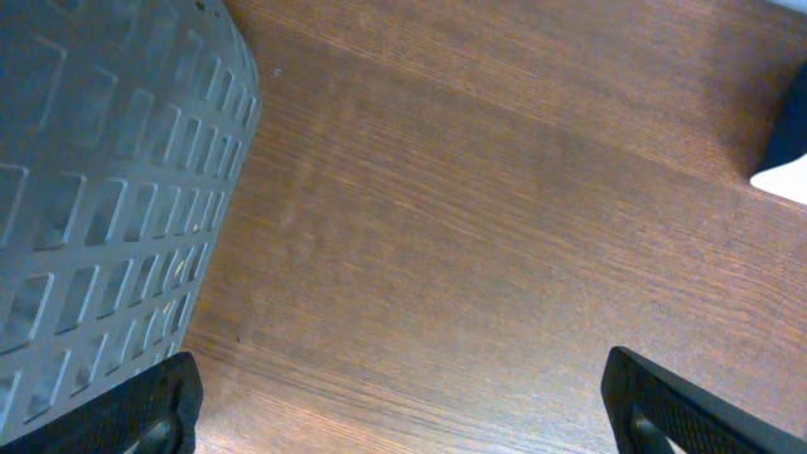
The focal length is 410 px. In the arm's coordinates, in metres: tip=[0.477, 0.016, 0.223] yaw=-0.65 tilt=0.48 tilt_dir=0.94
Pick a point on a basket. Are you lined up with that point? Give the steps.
Basket: pixel (102, 215)
Spot straight below the gripper: (406, 276)
Offset right in the picture ≈ -0.117 m
Offset up in the picture ≈ 0.039 m
Picture right, in the arm's axes = (cos(yaw), sin(yaw)) = (cos(-0.65), sin(-0.65)) = (0.796, -0.605)
Picture up, in the arm's axes = (-sin(yaw), cos(yaw)) = (0.605, 0.796)
Move = offset right × picture right + offset up × picture up = -0.117 × (0.796, -0.605) + 0.039 × (0.605, 0.796) = (-0.070, 0.102) m
New position = tip + move = (0.477, 0.016) + (-0.070, 0.102) = (0.407, 0.118) m
Length of the move = √((-0.070)² + 0.102²) = 0.124 m
Lined up (within 0.02 m)? 0.124 ≥ 0.02, so no
